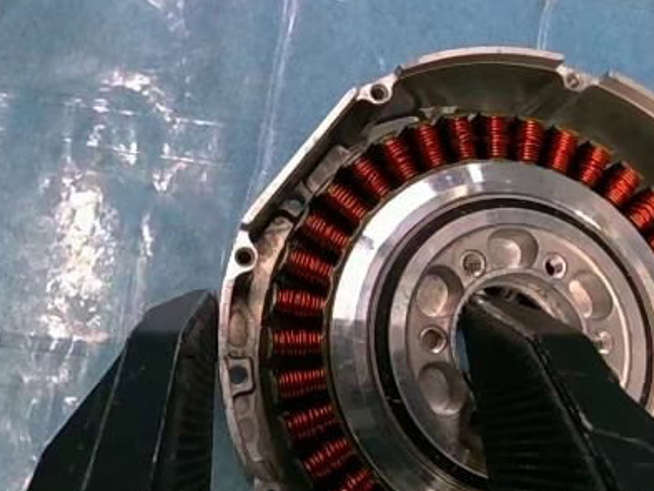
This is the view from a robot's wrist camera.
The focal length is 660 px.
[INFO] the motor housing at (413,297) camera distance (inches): 4.2
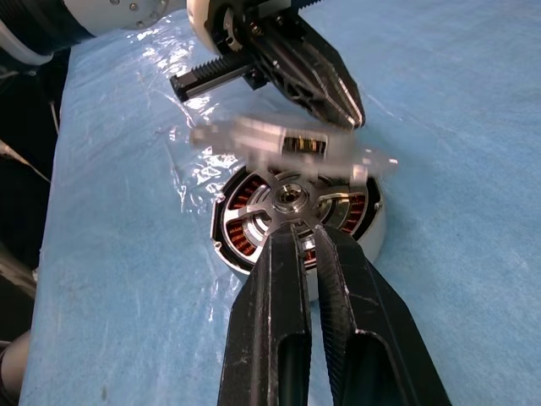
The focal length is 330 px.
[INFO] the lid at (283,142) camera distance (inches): 5.6
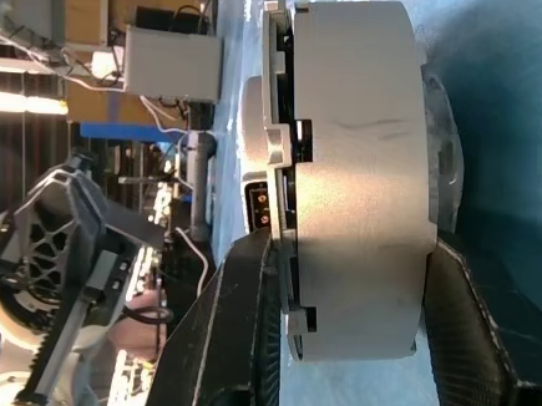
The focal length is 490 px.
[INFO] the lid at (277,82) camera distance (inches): 3.7
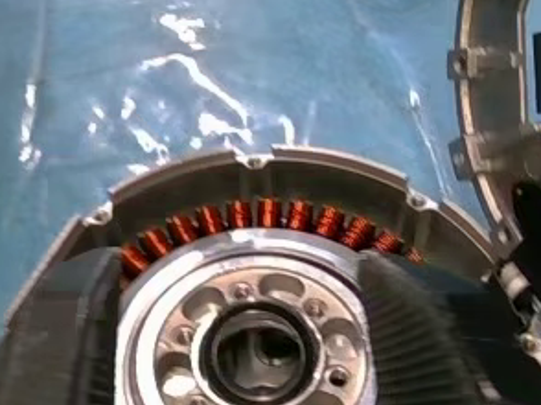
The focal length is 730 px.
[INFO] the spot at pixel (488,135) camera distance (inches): 5.1
